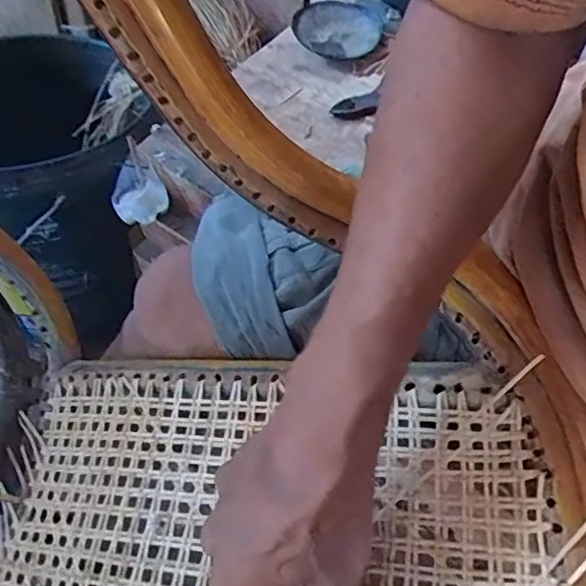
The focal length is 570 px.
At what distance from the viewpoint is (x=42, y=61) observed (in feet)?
2.397

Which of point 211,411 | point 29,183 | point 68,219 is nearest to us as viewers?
point 211,411

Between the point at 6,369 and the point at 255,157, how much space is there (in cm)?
26.7

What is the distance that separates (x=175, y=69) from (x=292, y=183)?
0.287 ft

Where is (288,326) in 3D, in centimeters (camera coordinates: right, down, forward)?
(-0.3, 2.2, 38.1)

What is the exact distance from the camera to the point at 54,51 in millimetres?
714

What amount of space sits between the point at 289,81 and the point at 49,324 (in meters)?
0.364

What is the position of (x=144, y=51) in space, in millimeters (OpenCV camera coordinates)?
(-73, -118, 278)

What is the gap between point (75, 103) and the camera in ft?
2.744

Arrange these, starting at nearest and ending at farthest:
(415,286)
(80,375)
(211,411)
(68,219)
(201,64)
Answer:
(415,286) → (201,64) → (211,411) → (80,375) → (68,219)

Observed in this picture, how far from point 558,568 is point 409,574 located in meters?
0.070

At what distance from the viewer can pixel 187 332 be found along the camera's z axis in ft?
1.354

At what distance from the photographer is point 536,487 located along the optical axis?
291 millimetres

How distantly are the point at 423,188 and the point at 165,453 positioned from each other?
24.0 cm

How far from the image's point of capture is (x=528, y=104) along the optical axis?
25.6cm

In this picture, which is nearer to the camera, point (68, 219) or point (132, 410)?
point (132, 410)

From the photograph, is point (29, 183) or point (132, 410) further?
point (29, 183)

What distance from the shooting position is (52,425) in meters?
0.424

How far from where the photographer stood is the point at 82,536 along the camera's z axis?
0.361 metres

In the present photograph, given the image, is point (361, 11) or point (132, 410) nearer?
point (132, 410)

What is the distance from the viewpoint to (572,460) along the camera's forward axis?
0.961 ft

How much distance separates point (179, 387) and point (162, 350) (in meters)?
0.043

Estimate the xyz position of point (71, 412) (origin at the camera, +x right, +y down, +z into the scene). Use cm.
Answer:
(-16.2, 8.8, 41.8)
